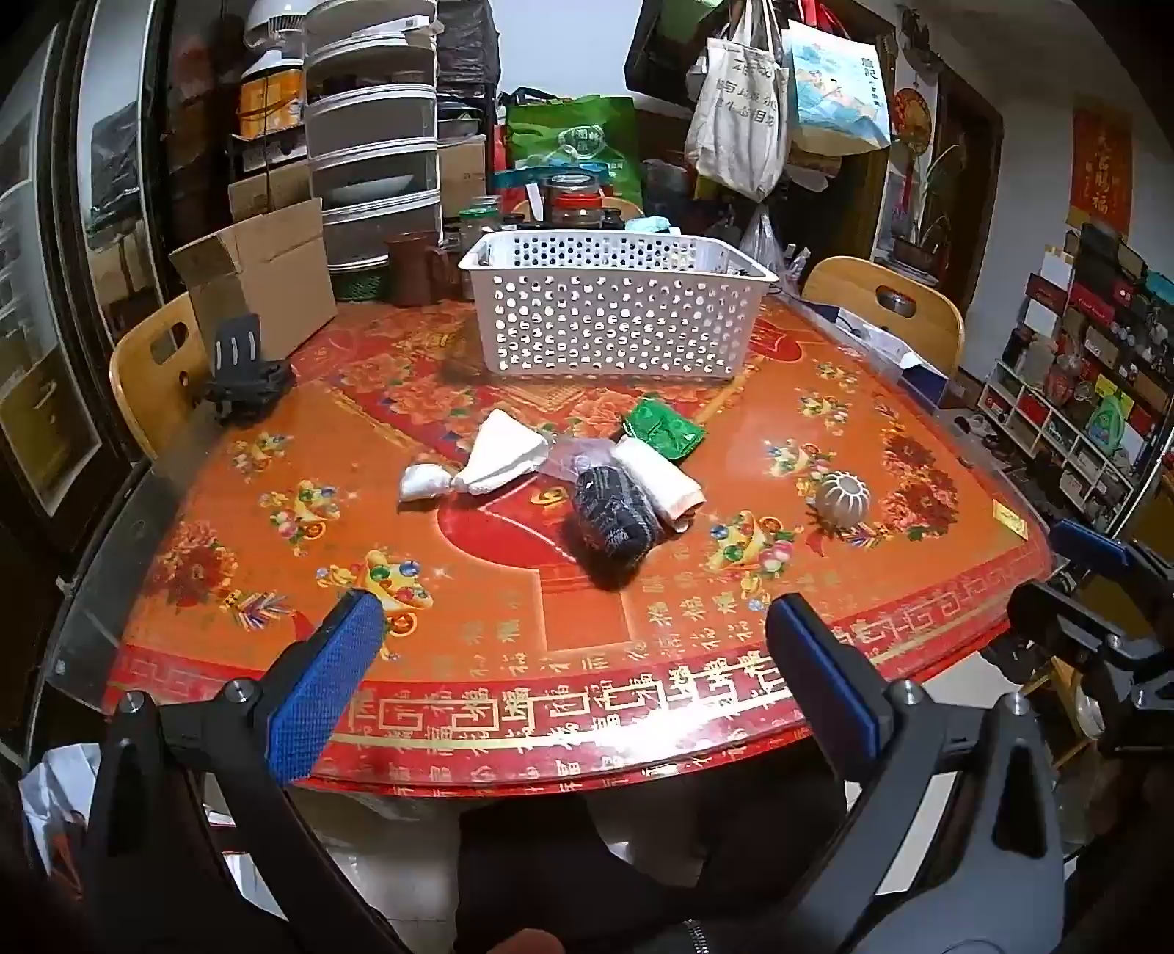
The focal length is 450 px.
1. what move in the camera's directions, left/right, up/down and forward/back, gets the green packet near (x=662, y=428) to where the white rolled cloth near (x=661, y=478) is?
Left: 1.6 cm, down: 3.9 cm and back: 7.6 cm
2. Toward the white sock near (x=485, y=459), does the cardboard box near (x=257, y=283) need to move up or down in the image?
Down
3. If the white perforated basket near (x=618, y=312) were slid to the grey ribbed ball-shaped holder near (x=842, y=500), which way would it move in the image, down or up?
Down
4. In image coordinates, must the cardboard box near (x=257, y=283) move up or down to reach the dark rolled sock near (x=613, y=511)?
Down
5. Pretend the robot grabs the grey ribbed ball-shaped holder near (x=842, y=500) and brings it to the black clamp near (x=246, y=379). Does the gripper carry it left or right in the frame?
Left
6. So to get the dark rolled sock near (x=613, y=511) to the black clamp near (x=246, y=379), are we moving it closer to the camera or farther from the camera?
Farther
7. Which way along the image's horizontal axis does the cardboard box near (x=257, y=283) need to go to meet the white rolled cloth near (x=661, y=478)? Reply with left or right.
Right
